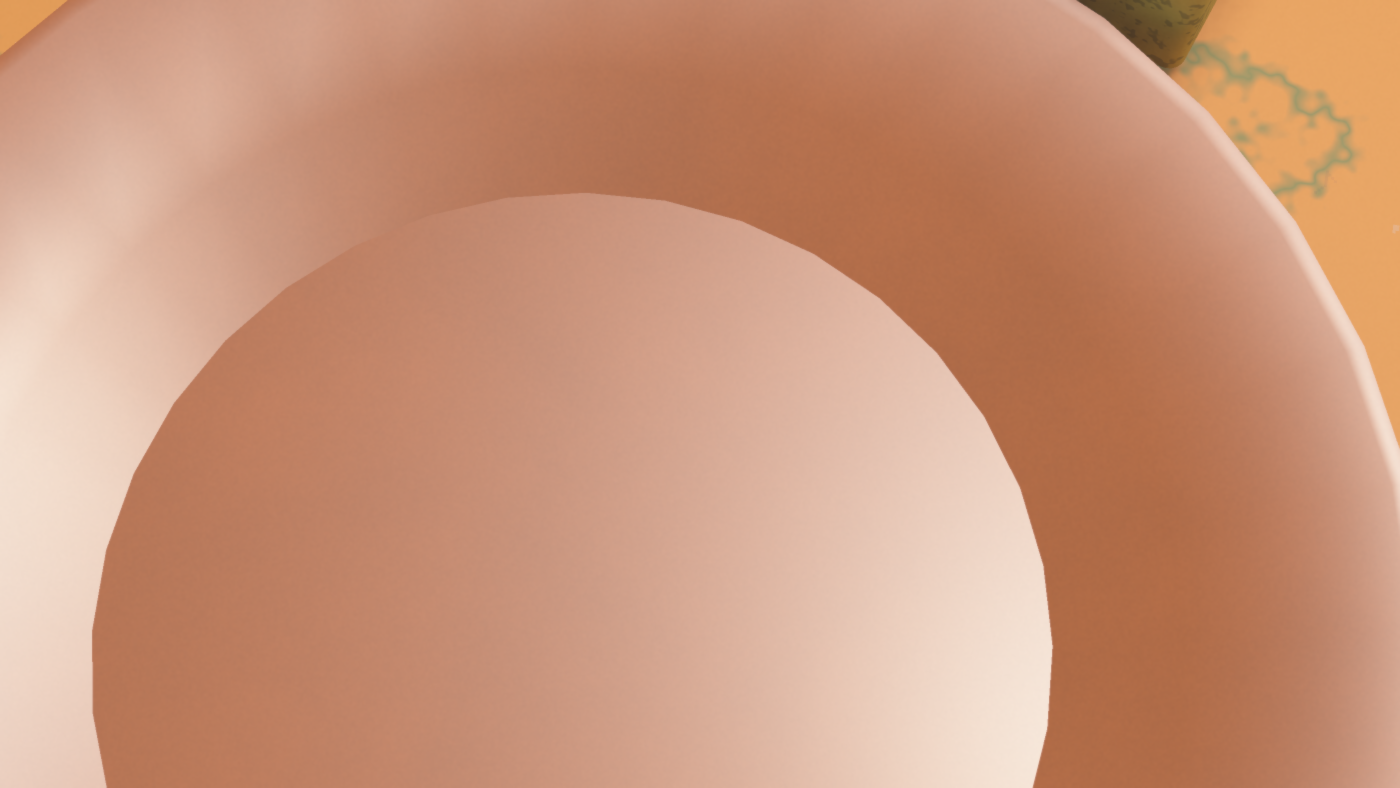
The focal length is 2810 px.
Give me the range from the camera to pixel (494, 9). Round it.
~44 centimetres
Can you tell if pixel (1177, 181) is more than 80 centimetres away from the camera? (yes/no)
no
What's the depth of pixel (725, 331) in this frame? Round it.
~44 centimetres
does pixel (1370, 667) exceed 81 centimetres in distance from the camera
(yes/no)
no
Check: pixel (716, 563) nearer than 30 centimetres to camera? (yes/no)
no
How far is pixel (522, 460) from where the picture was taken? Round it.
~43 centimetres
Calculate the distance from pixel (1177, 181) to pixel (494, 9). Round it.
~11 centimetres
